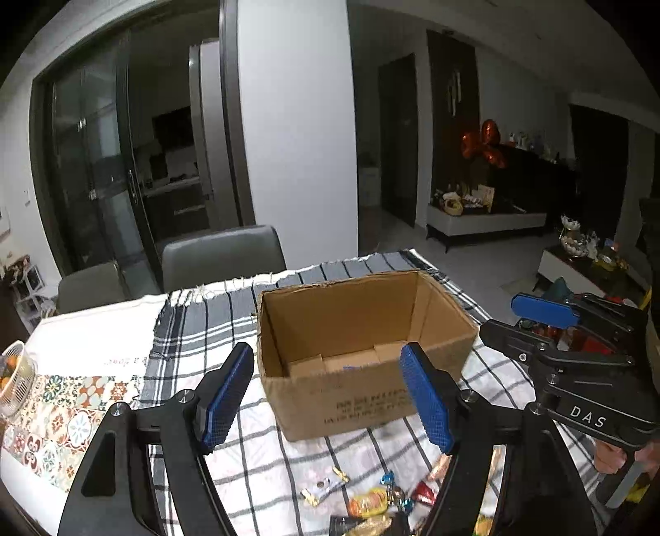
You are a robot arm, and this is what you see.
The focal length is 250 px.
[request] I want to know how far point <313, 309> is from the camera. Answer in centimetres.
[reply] 35.5 centimetres
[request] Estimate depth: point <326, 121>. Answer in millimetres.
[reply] 1156 millimetres
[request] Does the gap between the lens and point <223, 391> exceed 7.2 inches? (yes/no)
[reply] no
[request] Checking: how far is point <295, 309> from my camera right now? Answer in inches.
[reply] 13.7 inches
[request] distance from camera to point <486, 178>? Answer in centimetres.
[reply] 221.4 centimetres
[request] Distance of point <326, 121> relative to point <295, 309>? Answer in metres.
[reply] 1.195 metres
